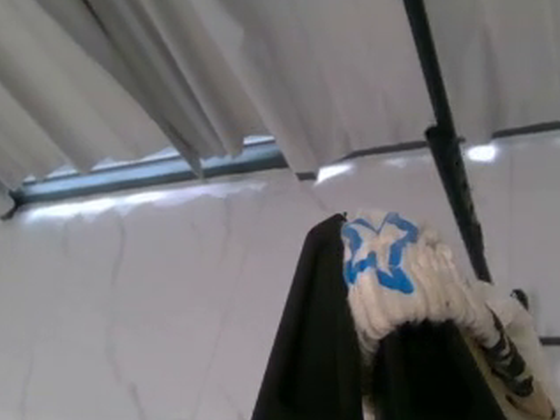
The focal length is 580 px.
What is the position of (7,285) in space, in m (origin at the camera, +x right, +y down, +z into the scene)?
(-1.037, 0.292, 2.210)

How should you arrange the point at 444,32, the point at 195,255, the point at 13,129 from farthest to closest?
the point at 13,129 > the point at 195,255 > the point at 444,32

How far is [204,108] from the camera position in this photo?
72.16 inches

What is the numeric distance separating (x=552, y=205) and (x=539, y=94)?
323 mm

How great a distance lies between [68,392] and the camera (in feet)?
5.687

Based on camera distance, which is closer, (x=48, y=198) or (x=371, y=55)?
(x=371, y=55)

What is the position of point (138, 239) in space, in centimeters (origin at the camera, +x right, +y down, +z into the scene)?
(-49.8, 10.9, 205.7)

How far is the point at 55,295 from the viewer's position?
2053 mm

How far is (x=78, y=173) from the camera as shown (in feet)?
7.733

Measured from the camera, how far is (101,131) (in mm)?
2114

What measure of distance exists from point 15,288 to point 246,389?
1165 millimetres

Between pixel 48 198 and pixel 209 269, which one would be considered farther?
pixel 48 198

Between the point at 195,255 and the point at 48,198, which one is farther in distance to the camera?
the point at 48,198

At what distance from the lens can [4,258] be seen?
2.332 m

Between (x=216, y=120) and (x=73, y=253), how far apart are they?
784mm

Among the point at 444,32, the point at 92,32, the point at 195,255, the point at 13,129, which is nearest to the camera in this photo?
the point at 444,32

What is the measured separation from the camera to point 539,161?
5.084 feet

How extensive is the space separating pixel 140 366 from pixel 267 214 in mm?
611

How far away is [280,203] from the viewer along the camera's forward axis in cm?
186.9

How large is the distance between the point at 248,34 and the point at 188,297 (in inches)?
31.35

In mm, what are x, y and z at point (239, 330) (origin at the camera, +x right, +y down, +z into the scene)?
(-112, 348, 1615)

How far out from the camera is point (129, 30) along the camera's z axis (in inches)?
66.43

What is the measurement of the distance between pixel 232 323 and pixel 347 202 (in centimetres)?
49.7
